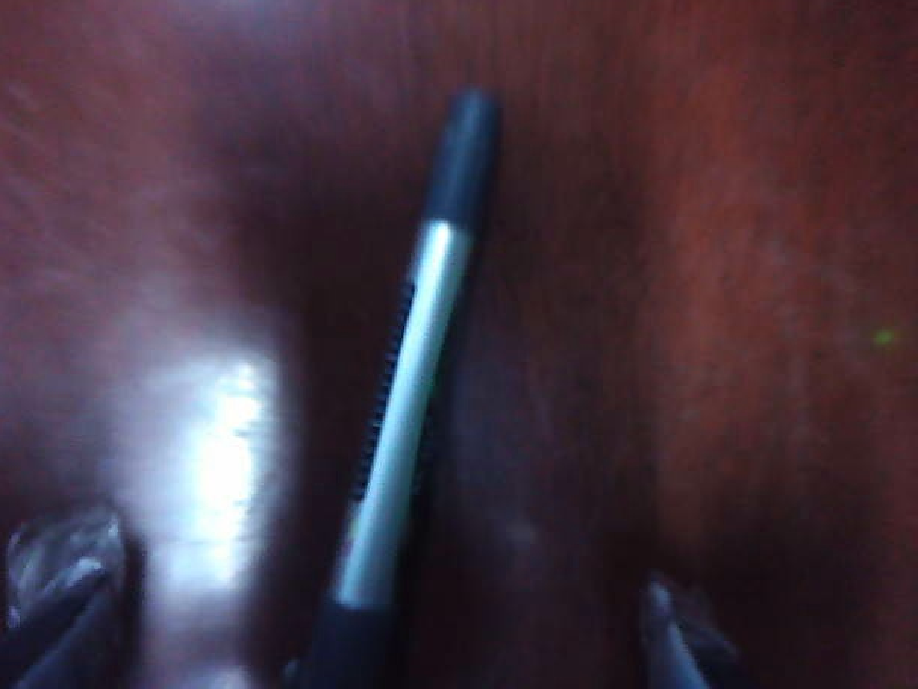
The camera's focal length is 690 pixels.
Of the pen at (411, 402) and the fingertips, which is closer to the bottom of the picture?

the fingertips

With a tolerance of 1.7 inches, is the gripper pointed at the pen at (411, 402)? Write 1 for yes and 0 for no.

1

